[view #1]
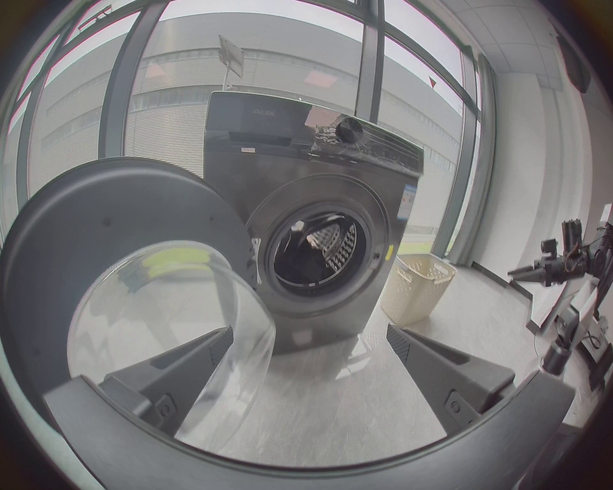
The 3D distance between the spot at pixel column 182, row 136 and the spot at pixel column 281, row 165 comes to 84 centimeters.
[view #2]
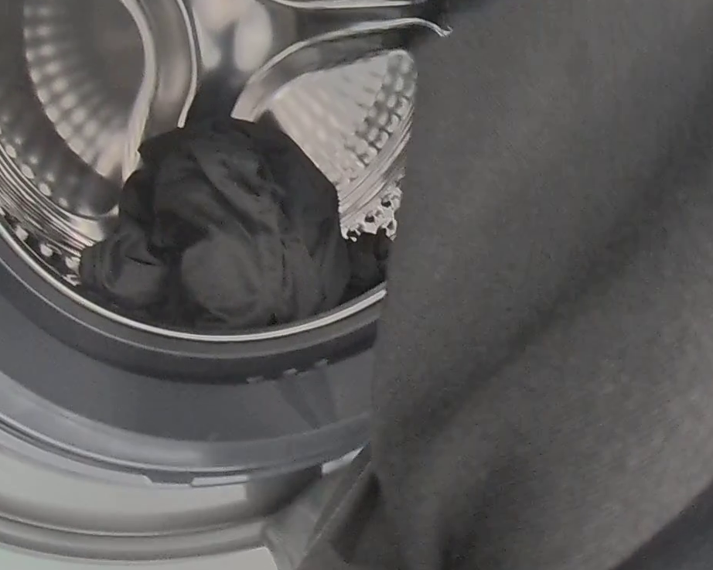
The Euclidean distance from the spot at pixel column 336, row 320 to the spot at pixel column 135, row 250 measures 17 centimeters.
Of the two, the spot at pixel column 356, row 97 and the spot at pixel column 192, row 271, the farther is the spot at pixel column 356, row 97.
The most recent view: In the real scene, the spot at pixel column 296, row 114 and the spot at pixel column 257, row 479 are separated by 33 centimeters, point to point.
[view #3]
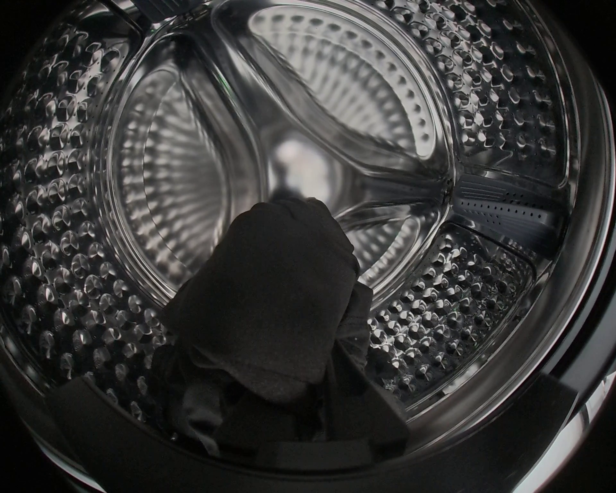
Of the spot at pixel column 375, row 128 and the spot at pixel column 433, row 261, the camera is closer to the spot at pixel column 375, row 128.
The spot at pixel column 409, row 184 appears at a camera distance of 20 centimeters.
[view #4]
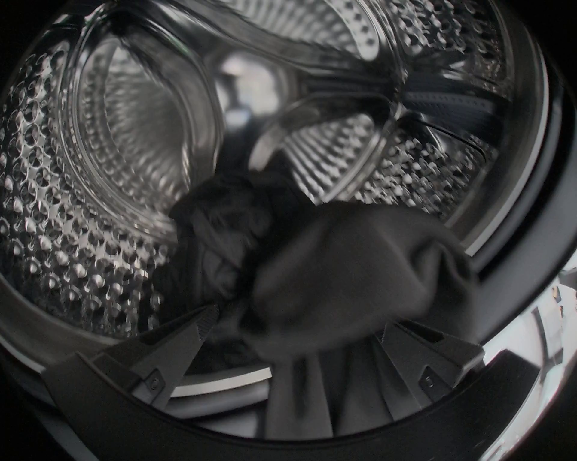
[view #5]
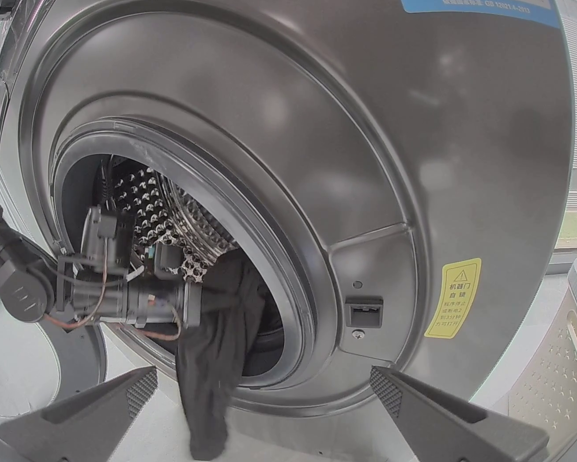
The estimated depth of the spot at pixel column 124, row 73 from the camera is 10 centimeters.
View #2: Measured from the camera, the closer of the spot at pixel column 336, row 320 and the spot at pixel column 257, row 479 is the spot at pixel column 257, row 479.
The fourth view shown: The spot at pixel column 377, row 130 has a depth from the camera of 23 centimeters.
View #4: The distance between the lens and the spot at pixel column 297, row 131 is 18 centimeters.
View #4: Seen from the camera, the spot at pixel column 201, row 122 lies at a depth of 13 centimeters.
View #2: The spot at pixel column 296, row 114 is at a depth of 39 centimeters.
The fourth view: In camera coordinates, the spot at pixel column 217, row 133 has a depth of 14 centimeters.
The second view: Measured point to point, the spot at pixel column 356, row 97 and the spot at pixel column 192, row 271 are 29 centimeters apart.
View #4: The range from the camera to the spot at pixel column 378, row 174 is 26 centimeters.
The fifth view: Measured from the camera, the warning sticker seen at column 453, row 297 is 10 centimeters away.
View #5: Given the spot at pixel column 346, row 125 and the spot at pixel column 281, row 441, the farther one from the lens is the spot at pixel column 281, row 441.
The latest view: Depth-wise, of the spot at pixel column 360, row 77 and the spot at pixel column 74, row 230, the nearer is the spot at pixel column 360, row 77.
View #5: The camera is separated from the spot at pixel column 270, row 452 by 37 centimeters.
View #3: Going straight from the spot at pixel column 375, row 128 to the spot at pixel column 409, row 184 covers 9 centimeters.
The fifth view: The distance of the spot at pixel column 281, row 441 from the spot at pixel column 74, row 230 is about 52 centimeters.
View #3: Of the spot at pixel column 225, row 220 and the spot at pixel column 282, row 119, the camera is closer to the spot at pixel column 282, row 119.
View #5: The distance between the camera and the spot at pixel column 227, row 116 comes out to 10 centimeters.
